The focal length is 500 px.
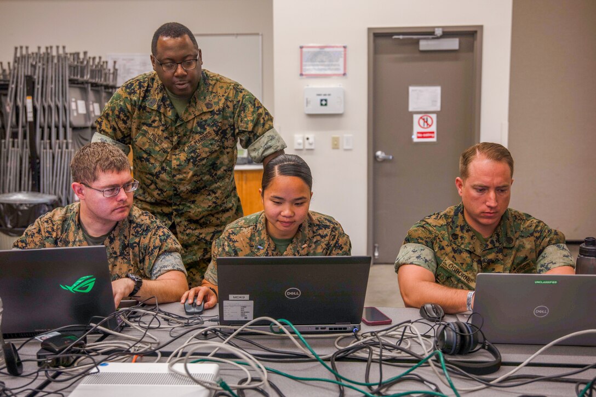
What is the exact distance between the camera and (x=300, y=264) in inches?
45.9

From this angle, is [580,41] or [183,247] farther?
[580,41]

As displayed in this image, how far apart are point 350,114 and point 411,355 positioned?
3112 millimetres

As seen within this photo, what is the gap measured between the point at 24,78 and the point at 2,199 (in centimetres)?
117

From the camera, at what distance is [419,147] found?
14.0ft

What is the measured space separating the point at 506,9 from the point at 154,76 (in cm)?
301

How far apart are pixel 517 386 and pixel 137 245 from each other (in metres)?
1.22

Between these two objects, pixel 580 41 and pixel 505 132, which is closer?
pixel 505 132

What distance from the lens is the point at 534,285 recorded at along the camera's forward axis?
3.74 feet

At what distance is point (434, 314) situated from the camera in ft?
4.53

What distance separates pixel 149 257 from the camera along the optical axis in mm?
1705

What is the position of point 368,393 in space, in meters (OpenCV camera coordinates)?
(0.14, 0.38, 0.98)

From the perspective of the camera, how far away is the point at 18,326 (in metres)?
1.24

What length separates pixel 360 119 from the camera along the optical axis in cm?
409

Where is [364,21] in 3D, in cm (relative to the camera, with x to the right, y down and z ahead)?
(52, -140, 399)

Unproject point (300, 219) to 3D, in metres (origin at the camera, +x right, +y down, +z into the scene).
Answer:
(0.01, 0.07, 1.63)

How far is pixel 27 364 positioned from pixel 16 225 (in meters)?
3.10

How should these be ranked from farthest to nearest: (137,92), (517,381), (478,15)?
(478,15), (137,92), (517,381)

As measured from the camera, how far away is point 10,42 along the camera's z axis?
534cm

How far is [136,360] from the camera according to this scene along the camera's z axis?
113cm

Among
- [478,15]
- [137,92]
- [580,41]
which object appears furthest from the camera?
[580,41]

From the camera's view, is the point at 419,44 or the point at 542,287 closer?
the point at 542,287

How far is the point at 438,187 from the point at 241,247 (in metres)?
2.96
